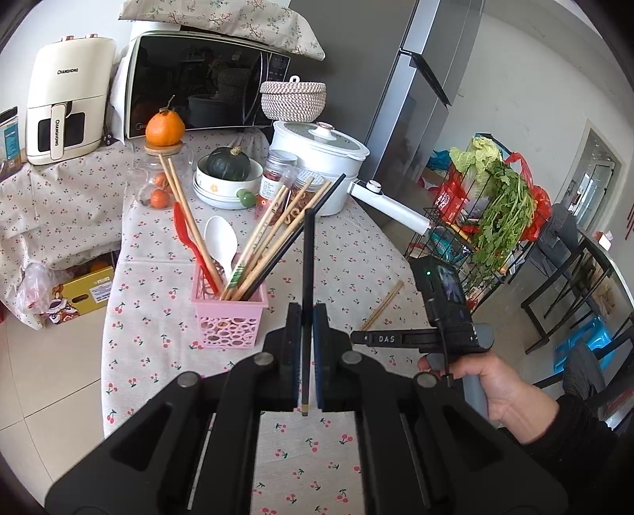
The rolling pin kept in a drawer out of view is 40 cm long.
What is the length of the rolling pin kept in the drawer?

The rolling pin is 40 cm long.

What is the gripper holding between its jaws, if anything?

The gripper is holding a slender dark stick with a light tan tip.

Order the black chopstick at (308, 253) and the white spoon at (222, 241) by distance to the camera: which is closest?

The black chopstick sits closer.

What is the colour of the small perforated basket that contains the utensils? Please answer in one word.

Pink

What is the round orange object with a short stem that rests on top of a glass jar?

It is a small pumpkin.

